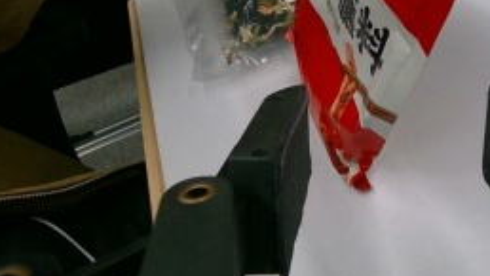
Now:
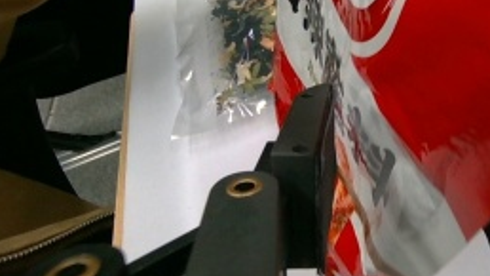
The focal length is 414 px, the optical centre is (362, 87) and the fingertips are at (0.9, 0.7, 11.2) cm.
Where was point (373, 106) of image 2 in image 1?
out of view
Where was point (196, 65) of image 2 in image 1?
[204, 31]
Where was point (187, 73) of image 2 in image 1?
[196, 38]
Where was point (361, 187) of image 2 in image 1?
[363, 68]
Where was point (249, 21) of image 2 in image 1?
out of view
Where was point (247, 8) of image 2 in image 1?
out of view
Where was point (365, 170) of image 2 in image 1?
[367, 53]
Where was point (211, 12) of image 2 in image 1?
out of view
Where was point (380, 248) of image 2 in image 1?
[376, 97]
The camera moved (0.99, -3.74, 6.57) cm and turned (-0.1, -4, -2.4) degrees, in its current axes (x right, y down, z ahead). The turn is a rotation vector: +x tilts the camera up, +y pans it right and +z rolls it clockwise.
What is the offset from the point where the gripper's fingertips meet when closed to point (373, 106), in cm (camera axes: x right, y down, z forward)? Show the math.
Same point in image 1: out of view, so can't triangulate
Depth ≈ 10.5 cm
Right of the camera = (x − centre x) × depth / focal length = (373 − 362) × 10.5 / 414 = 0.3 cm
Down from the camera = (y − centre y) × depth / focal length = (106 − 87) × 10.5 / 414 = 0.5 cm
From the fingertips = (right, down, depth) − fingertips = (0.3, 0.5, 10.5) − (0.9, 0.7, 11.2) = (-0.6, -0.2, -0.7) cm
Between the fingers? yes
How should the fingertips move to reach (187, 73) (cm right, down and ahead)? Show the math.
Same point in image 1: (196, 38)
Lens distortion: small
Corrected for the turn = (196, 38) rotated by (0.1, 4, 2.4) degrees = (231, 32)
Shift in x = 231 − 187 = 44 px
Pixels from centre = 231 − 362 = -131 px
Depth = (focal length × move right − pixels from centre × move ahead) / shift = (414 × 0.99 − (-131) × 6.57) / 44 = (409.86 − (-860.67)) / 44 = 1270.53 / 44 = 28.9 cm
Right of the camera = (x − centre x) × depth / focal length = (187 − 362) × 28.9 / 414 = -12.2 cm
Down from the camera = (y − centre y) × depth / focal length = (73 − 87) × 28.9 / 414 = -1.0 cm
From the fingertips = (right, down, depth) − fingertips = (-12.2, -1.0, 28.9) − (0.9, 0.7, 11.2) = (-13.1, -1.7, 17.7) cm
Between the fingers? no
